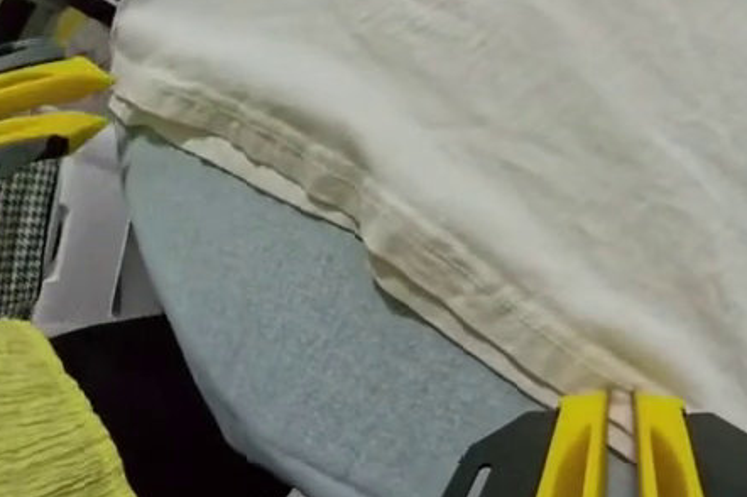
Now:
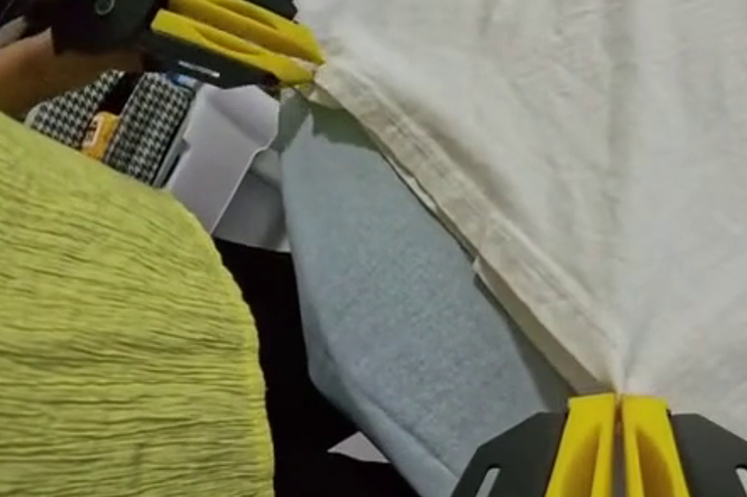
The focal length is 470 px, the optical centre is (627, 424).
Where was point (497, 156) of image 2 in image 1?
[358, 123]
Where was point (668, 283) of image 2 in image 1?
[605, 231]
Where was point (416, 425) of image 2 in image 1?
[349, 472]
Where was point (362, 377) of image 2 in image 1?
[275, 433]
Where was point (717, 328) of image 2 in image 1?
[678, 275]
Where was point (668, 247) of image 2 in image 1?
[595, 186]
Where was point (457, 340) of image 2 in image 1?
[366, 363]
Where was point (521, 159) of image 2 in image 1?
[387, 119]
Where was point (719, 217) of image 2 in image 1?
[651, 135]
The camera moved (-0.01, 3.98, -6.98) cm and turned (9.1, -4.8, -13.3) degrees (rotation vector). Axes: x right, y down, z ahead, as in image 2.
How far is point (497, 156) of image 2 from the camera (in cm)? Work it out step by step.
In image 1: (358, 123)
Lens distortion: too large to triangulate
Depth by eye ≈ 36.9 cm
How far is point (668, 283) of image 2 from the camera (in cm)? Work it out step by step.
In image 1: (605, 231)
Lens distortion: too large to triangulate
Depth by eye ≈ 36.0 cm
